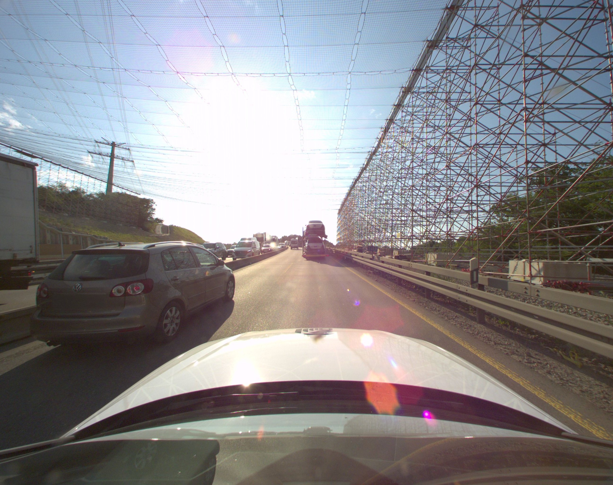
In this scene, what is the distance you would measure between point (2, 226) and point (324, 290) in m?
9.18

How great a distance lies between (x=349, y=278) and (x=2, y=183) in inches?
440

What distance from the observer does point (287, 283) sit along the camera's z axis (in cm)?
894

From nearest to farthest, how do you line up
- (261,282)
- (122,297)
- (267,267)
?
1. (122,297)
2. (261,282)
3. (267,267)

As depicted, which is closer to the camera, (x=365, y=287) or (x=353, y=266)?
(x=365, y=287)

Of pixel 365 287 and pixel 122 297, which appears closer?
pixel 122 297

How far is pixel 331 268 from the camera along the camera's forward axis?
14.1 meters

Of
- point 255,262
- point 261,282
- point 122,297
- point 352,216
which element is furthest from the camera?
point 352,216

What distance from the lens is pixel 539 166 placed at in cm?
812

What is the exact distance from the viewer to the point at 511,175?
15.8 meters

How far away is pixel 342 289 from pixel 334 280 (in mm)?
1782

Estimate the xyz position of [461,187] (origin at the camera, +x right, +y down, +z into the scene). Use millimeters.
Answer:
(12213, -4298, 18521)

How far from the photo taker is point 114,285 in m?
2.68

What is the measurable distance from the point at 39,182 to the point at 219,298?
7305 millimetres

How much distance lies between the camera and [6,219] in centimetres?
641

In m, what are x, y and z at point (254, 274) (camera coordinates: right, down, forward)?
(-2.77, 1.63, 11.24)

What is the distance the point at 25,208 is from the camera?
6.82m

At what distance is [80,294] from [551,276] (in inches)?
477

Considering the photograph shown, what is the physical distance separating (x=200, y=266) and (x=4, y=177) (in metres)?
6.71

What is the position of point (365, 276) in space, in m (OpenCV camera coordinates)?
(2.48, 1.56, 10.30)

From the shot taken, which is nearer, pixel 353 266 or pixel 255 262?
pixel 353 266

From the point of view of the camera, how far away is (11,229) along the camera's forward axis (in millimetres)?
6479

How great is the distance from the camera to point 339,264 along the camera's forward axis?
16.4m
